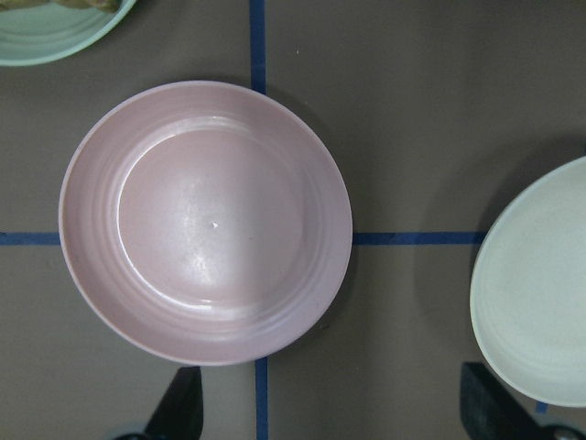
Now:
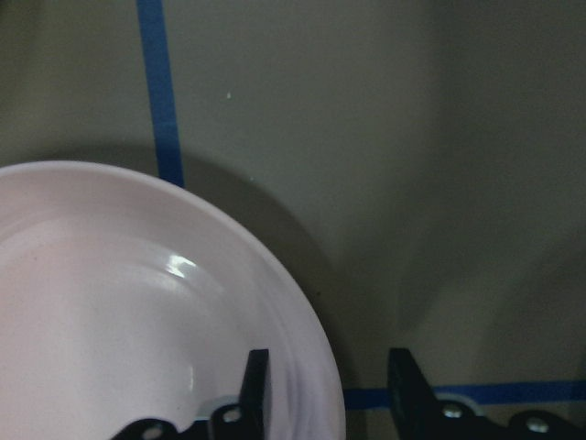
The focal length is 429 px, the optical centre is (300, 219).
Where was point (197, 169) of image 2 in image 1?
[274, 94]
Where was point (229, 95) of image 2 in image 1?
[297, 52]
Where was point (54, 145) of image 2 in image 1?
[189, 73]
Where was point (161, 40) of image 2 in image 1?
[261, 16]
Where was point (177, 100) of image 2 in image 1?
[266, 52]
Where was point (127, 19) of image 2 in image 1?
out of view
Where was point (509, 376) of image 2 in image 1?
[441, 228]
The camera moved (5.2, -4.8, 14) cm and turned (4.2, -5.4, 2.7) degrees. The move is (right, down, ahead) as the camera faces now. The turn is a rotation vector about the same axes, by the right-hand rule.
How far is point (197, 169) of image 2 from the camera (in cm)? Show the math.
Match in image 1: (274, 94)
Lens distortion: small
Without the rotation = (274, 94) rotated by (-4.2, 5.4, -2.7) degrees = (310, 128)
Disparity in x = 310 − 197 = 113 px
Pixels from centre = 310 − 300 = 10 px
Depth = (focal length × move right − pixels from centre × move ahead) / disparity = (429 × 5.2 − 10 × 14) / 113 = (2230.8 − 140) / 113 = 2090.8 / 113 = 18.5 cm
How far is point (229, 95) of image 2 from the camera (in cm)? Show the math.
Match in image 1: (297, 52)
Lens distortion: small
Without the rotation = (297, 52) rotated by (-4.2, 5.4, -2.7) degrees = (330, 86)
Disparity in x = 330 − 229 = 101 px
Pixels from centre = 330 − 300 = 30 px
Depth = (focal length × move right − pixels from centre × move ahead) / disparity = (429 × 5.2 − 30 × 14) / 101 = (2230.8 − 420) / 101 = 1810.8 / 101 = 17.9 cm
